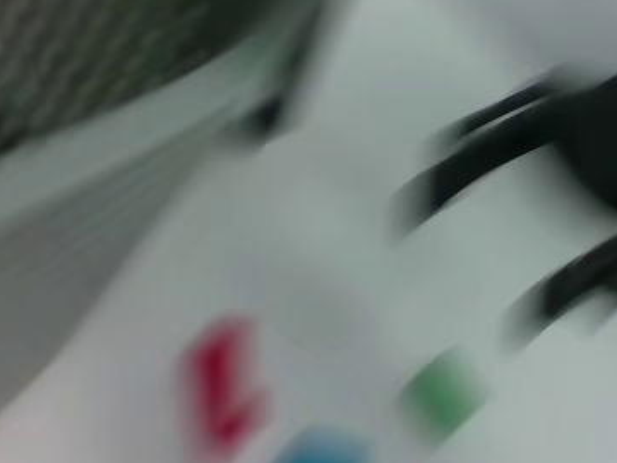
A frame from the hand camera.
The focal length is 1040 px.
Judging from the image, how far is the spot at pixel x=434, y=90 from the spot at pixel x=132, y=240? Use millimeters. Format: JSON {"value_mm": 418}
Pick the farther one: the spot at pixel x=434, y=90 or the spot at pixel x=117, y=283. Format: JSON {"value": "spot at pixel x=434, y=90"}
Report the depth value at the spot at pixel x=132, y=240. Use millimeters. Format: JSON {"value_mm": 309}
